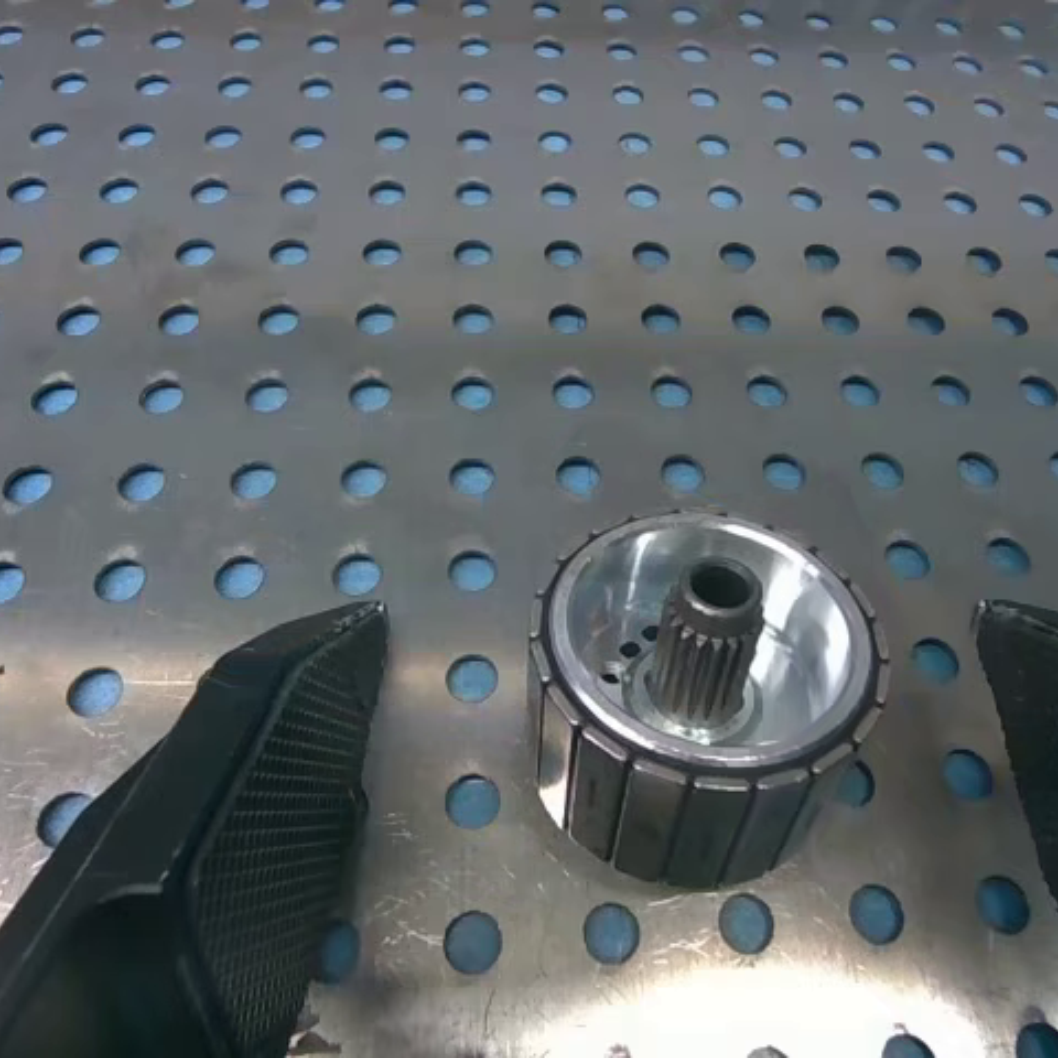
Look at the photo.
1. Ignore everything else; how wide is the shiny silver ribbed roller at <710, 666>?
3.5 cm wide.
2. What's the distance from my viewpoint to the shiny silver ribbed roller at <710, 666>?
It's roughly 8.5 cm from the lens.
